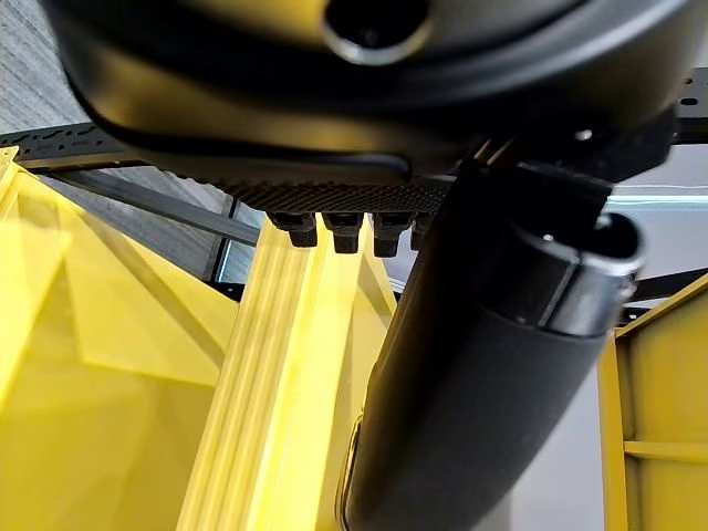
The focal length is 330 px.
The photo places the point at (584,79) at a depth of 46 mm.
Measured from the camera, the closer of the point at (667,51) and the point at (219,308) is the point at (667,51).
The camera sees the point at (403,469) at a depth of 77 mm.
From the look of it, the point at (365,28) is 44 mm from the camera.
